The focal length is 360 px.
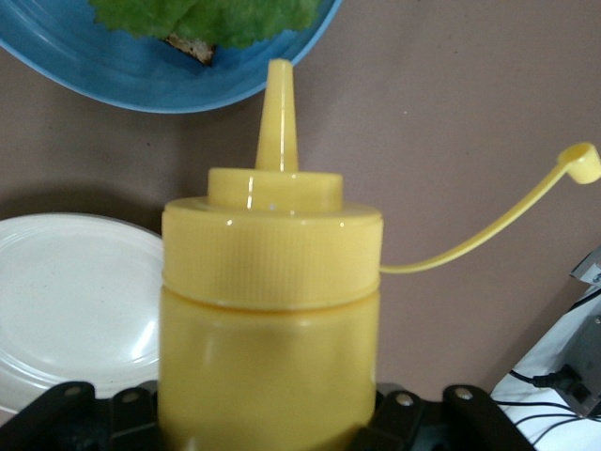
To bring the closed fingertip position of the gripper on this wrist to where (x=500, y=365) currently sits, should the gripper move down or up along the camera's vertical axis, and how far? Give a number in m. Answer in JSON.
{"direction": "down", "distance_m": 0.110}

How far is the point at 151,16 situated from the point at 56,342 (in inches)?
9.94

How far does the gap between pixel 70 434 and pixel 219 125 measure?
18.0cm

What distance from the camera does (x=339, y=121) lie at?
244 mm

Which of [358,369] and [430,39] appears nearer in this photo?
[358,369]

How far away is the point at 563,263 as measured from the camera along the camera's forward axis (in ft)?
1.209

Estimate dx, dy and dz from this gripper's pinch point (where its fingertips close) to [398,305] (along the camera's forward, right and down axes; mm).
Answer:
(185, 103, 16)

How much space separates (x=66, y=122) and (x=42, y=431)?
180 millimetres

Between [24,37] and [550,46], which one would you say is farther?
[550,46]

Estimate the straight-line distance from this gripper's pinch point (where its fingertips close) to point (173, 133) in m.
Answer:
0.150

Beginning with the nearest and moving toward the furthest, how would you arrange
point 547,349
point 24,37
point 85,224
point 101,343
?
point 24,37, point 85,224, point 101,343, point 547,349

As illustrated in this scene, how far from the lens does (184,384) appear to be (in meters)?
0.085

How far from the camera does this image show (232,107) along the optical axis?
0.741 ft

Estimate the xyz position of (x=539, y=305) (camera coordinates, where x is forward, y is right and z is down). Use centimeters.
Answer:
(39.8, 26.2, 8.7)

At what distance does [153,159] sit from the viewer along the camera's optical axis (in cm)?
23.0

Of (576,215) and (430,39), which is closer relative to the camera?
(430,39)

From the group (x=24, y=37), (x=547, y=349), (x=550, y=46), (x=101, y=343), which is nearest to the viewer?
(x=24, y=37)

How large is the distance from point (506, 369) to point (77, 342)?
47.6cm

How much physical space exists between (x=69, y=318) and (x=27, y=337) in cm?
3.6

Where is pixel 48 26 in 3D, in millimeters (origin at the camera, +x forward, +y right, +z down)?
(178, -125, -99)

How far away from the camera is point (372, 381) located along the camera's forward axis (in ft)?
0.334

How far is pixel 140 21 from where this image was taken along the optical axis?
167mm

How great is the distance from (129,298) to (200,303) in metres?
0.225

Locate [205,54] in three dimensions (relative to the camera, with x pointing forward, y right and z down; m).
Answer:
(0.191, -0.052, -0.092)

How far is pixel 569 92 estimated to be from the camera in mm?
268

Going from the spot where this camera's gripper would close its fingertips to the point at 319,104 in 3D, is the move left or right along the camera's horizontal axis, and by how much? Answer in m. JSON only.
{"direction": "right", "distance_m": 0.022}

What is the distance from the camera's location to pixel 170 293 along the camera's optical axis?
0.083 metres
